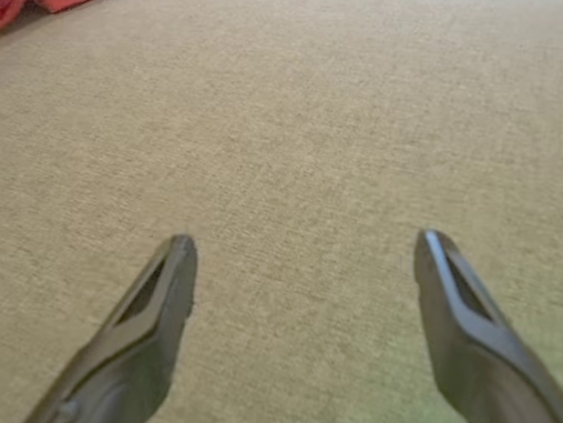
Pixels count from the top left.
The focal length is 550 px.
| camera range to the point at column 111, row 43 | 11.0 in. |
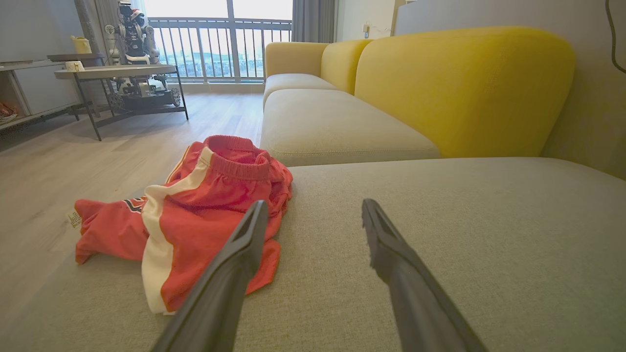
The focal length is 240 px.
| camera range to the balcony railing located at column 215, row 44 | 138.3 in. |
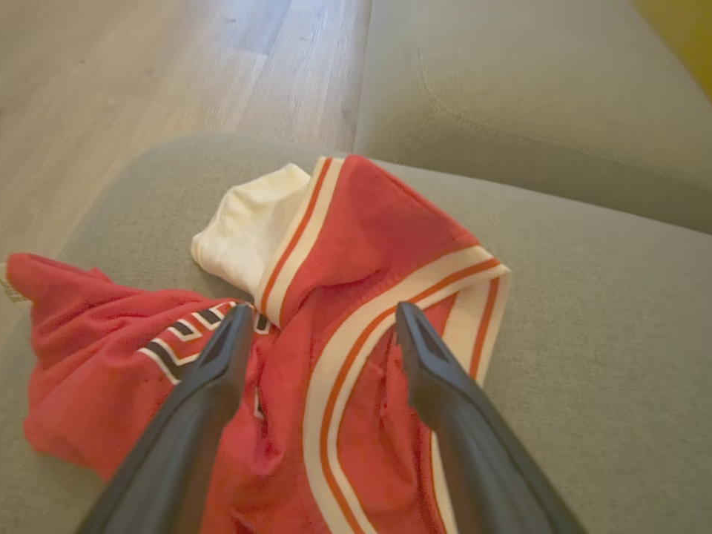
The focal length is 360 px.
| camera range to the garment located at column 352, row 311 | 5.8 in. |
